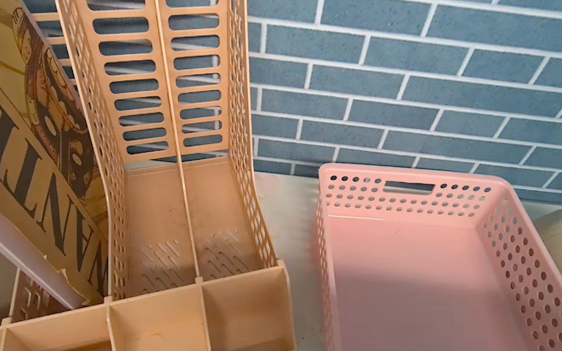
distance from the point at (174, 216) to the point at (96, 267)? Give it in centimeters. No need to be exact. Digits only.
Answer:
14
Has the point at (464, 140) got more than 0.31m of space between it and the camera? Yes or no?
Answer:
Yes.
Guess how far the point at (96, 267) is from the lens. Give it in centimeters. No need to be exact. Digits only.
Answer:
35
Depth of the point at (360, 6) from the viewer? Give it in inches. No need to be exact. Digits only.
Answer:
16
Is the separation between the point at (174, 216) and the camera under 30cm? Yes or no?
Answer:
No.
